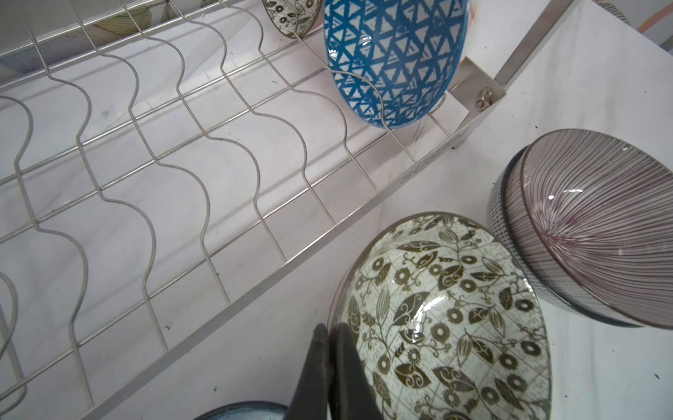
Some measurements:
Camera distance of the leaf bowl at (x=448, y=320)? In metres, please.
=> 0.147m
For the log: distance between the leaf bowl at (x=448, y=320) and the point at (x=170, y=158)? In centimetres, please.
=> 24.5cm
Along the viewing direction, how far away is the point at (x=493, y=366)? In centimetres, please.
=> 13.0cm
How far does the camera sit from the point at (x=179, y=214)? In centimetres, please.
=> 19.0cm
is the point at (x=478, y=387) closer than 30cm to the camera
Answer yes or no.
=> Yes
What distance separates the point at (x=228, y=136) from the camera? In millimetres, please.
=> 216mm
